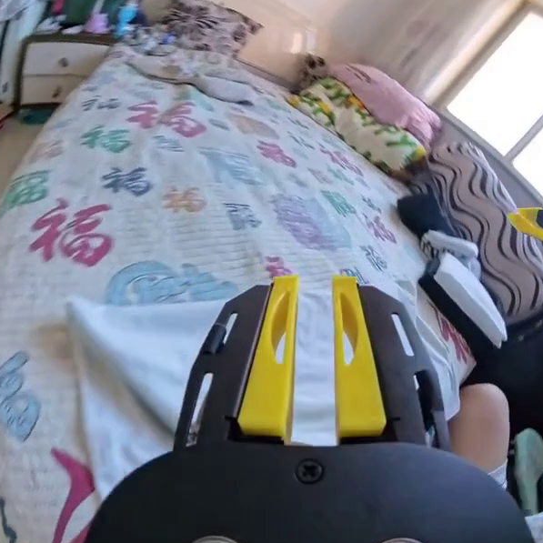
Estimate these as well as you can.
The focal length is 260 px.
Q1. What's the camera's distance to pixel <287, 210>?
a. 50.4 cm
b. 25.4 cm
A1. a. 50.4 cm

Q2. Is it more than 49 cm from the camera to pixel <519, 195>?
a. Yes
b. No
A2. a. Yes

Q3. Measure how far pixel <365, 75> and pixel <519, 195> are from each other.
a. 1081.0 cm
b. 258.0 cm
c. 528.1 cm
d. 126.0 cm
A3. d. 126.0 cm

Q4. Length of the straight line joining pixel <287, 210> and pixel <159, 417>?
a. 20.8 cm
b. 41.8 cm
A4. b. 41.8 cm

